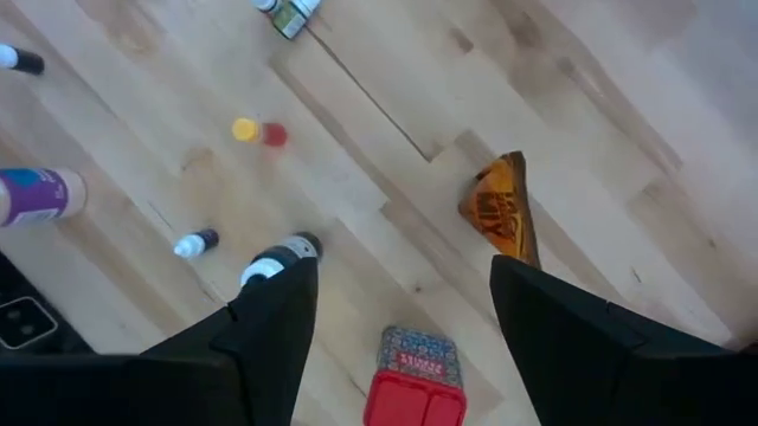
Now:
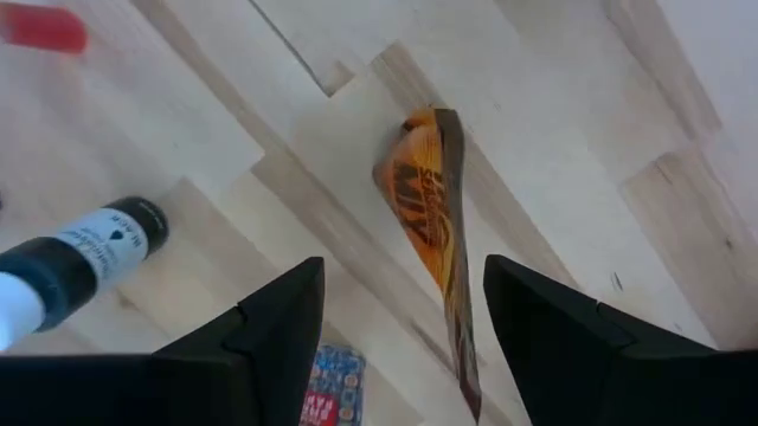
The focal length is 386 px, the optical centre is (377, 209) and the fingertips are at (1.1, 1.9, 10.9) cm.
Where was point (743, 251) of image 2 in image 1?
[722, 248]
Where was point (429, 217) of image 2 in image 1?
[503, 220]
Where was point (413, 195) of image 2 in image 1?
[492, 210]
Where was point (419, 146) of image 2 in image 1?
[495, 178]
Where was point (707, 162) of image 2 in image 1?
[681, 188]
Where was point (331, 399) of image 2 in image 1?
[439, 364]
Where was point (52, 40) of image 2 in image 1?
[275, 140]
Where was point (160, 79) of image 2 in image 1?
[327, 158]
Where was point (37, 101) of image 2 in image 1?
[252, 176]
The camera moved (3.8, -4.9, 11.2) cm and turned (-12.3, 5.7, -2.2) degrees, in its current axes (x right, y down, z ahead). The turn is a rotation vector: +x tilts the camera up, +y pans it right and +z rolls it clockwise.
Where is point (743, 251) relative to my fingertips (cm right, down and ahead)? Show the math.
Same point in image 1: (722, 248)
Lens distortion: small
Without the rotation = (722, 248) rotated by (12.3, -5.7, 2.2) degrees = (658, 176)
Shift in x = 658 - 743 = -85 px
Pixels from centre = 658 - 377 = 281 px
Depth = (focal length * move right - pixels from centre * move ahead) / shift = (386 * 3.8 - 281 * 11.2) / (-85) = (1466.8 - 3147.2) / (-85) = -1680.4 / (-85) = 19.8 cm
Right of the camera: about 19.0 cm
Down from the camera: about 2.2 cm
Offset = (right, down, depth) - fingertips = (19.0, 2.2, 19.8) - (1.1, 1.9, 10.9) = (17.9, 0.3, 8.9) cm
Would closing now pinch that exact spot? no
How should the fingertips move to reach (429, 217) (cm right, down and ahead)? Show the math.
Same point in image 1: (503, 220)
Lens distortion: small
Without the rotation = (503, 220) rotated by (12.3, -5.7, 2.2) degrees = (464, 141)
Shift in y = 141 - 217 = -76 px
Pixels from centre = 141 - 209 = -68 px
Depth = (focal length * move down - pixels from centre * move ahead) / shift = (386 * (-4.9) - (-68) * 11.2) / (-76) = (-1891.4 - (-761.6)) / (-76) = -1129.8 / (-76) = 14.9 cm
Right of the camera = (x - centre x) * depth / focal length = (429 - 377) * 14.9 / 386 = 2.0 cm
Down from the camera = (y - centre y) * depth / focal length = (217 - 209) * 14.9 / 386 = 0.3 cm
Offset = (right, down, depth) - fingertips = (2.0, 0.3, 14.9) - (1.1, 1.9, 10.9) = (0.9, -1.6, 4.0) cm
Would closing now pinch that exact spot? no
